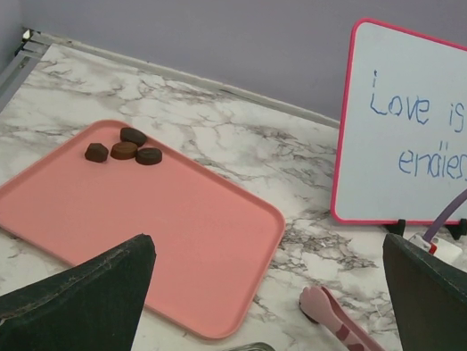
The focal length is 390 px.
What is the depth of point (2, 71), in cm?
60.9
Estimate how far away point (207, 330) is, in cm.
42.0
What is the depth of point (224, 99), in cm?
71.4
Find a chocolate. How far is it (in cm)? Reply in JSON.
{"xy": [97, 153], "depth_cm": 50.0}
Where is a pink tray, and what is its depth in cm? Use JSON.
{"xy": [76, 204], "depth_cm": 45.6}
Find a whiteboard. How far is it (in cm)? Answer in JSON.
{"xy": [438, 97], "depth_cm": 62.9}
